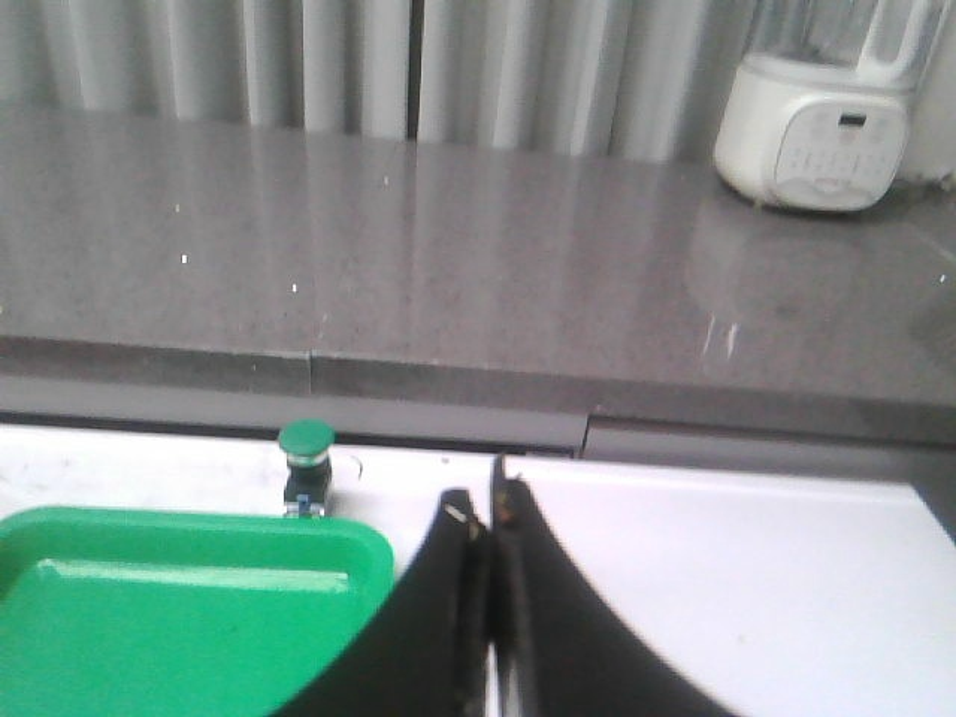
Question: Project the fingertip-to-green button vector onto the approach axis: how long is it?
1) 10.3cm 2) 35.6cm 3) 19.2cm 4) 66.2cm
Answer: 2

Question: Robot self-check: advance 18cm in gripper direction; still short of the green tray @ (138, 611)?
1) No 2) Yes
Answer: 2

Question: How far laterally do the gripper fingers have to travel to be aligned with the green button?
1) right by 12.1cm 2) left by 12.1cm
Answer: 2

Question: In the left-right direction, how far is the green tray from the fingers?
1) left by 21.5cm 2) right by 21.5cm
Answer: 1

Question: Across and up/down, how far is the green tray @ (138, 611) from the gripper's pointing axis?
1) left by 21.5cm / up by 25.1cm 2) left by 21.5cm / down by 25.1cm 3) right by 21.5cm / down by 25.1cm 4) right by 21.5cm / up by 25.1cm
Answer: 2

